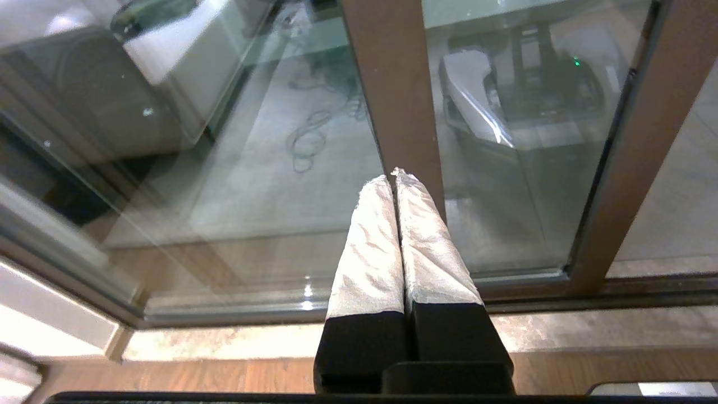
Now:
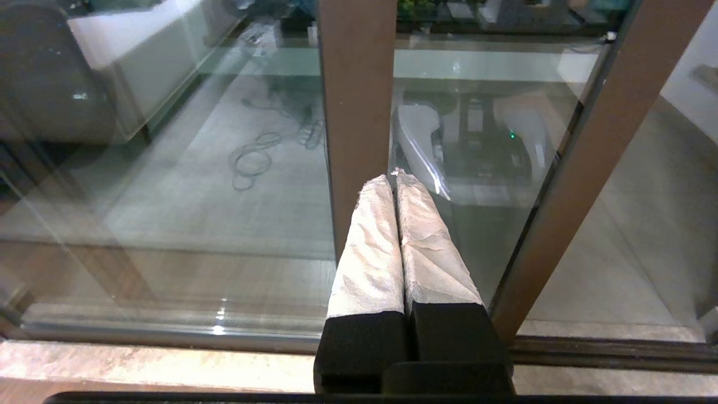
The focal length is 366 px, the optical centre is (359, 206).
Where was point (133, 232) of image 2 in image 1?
[215, 227]
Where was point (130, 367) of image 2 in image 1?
[235, 344]
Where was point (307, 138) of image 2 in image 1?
[356, 109]
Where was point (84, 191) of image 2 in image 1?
[165, 198]
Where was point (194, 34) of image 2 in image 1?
[232, 29]
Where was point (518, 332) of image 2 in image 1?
[607, 275]
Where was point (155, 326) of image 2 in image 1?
[249, 308]
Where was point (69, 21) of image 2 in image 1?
[125, 45]
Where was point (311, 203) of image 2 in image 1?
[370, 173]
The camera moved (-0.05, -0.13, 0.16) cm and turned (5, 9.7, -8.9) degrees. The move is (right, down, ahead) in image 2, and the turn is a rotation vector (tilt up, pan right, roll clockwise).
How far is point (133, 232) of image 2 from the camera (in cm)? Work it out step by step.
In image 1: (215, 227)
Lens distortion: small
Without the rotation = (215, 227) rotated by (-5, -9.7, 8.9) degrees = (132, 233)
Disparity in x = 132 − 133 = -1 px, too small to triangulate
Depth by eye ≈ 67.3 cm
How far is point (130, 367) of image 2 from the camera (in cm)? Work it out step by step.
In image 1: (235, 344)
Lens distortion: small
Without the rotation = (235, 344) rotated by (-5, -9.7, 8.9) degrees = (129, 366)
Disparity in x = 129 − 130 = -1 px, too small to triangulate
Depth by eye ≈ 89.5 cm
